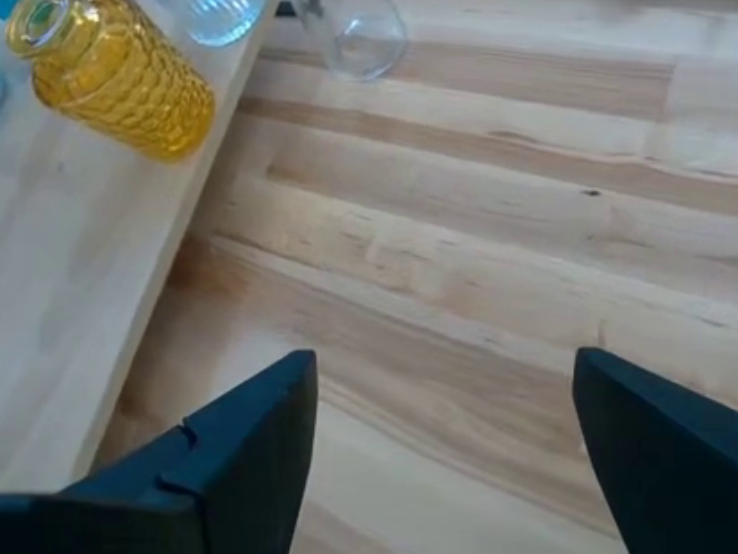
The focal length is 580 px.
[request] Give me the depth of the spot at (x=129, y=181). A rough figure will do. Spell it out.
[reply] thirty-eight centimetres
[request] In this picture, how far from the camera is the spot at (x=311, y=145)? A rough figure will do. Spell it out.
[reply] thirty-nine centimetres
[request] Say the depth of the spot at (x=672, y=392). A rough figure will do. Spell it out.
[reply] eight centimetres
[request] Estimate how far from the lens the spot at (x=476, y=277) is. A rough figure will do. Spell it out.
[reply] thirty-two centimetres
[request] i need the depth for the spot at (x=186, y=61)
A rough figure will do. Spell it out.
[reply] thirty-six centimetres
[request] How far is the spot at (x=417, y=249) to the spot at (x=93, y=124)? A rough figure will do. Spell it out.
[reply] nineteen centimetres
